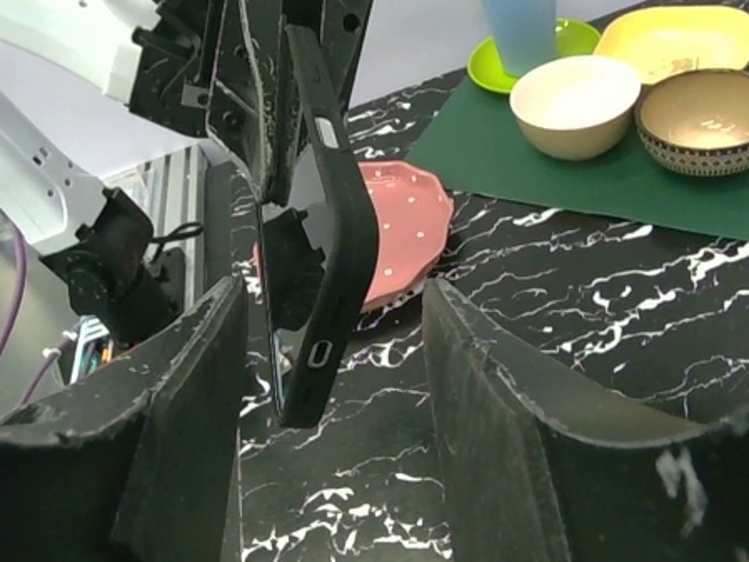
Relative to my fingertips, how far to the side is the black phone at pixel 329,255 (cm)?
That's 0.1 centimetres left.
Find the depth of the black phone at pixel 329,255. Measure in cm.
That's 15.4 centimetres.
